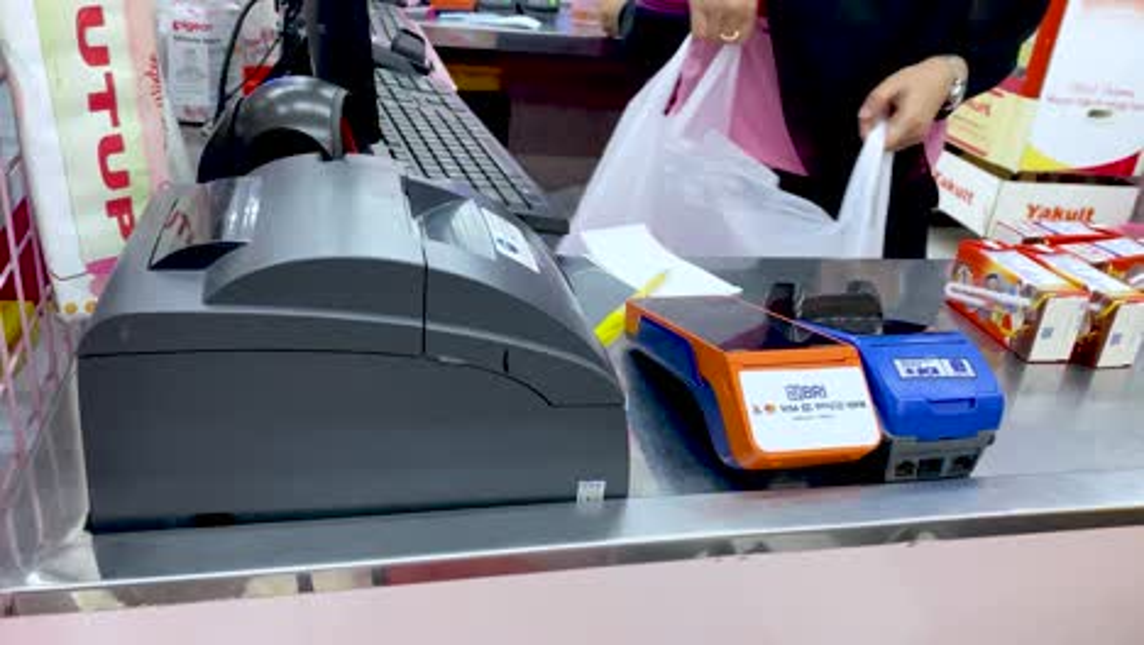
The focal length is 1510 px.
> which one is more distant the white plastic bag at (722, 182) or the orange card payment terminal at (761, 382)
The white plastic bag.
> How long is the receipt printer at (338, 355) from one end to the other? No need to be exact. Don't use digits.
Two hundred twenty-two millimetres.
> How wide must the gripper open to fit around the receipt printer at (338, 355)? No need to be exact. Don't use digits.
One hundred forty-nine millimetres.
